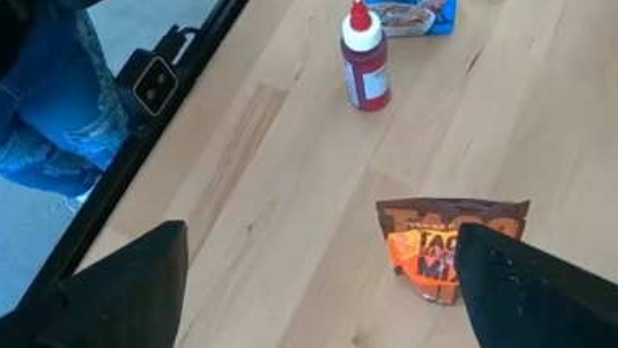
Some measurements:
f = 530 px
Next: depth of the surface at column 249, row 121 minus depth of the surface at column 137, row 326.
[A] 80.4 cm
[B] 39.7 cm
Answer: B
what is distance of the surface at column 41, row 287 to the camera
[A] 71.0 cm
[B] 44.0 cm
[C] 114.7 cm
[D] 185.3 cm
Answer: B
the camera and the surface at column 426, row 223 more than 50 cm apart?
[A] No
[B] Yes
Answer: A
how far away is the surface at column 244, row 220 from the camera in this shot
[A] 43.5 cm
[B] 146.4 cm
[C] 79.8 cm
[D] 23.7 cm
Answer: A
Tell me the distance between the surface at column 200, row 309 and the surface at column 249, row 121.
[A] 16.9 cm
[B] 4.8 cm
[C] 31.6 cm
[D] 9.0 cm
Answer: A
The surface at column 244, row 220 is how far from the surface at column 41, row 287?
[A] 12.2 cm
[B] 5.3 cm
[C] 18.5 cm
[D] 8.1 cm
Answer: C
